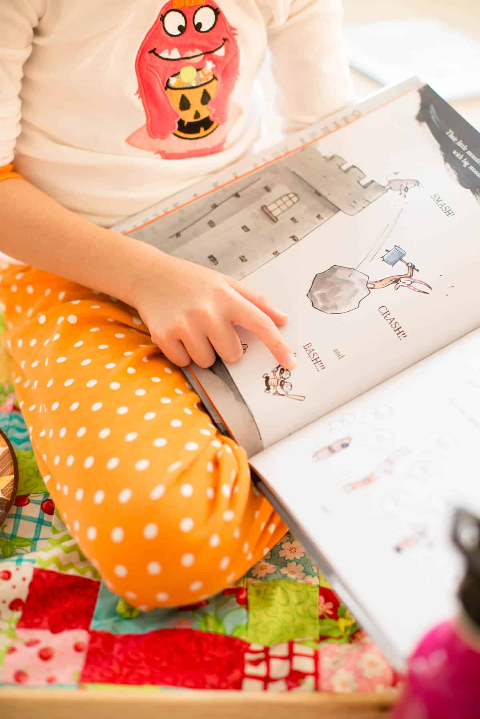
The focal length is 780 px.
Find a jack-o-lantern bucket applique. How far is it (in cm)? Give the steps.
Pixel: (193, 102)
Edges: (190, 66), (196, 139)
Size in pixels = √((196 − 190)² + (139 − 66)²) = 73 px
Real size ≈ 6.5 cm
Depth = focal length × real size ÷ size in pixels = 780 × 6.5 ÷ 73 = 69.5 cm
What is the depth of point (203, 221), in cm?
68.7
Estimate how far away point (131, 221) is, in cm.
70.7
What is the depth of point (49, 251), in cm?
65.7
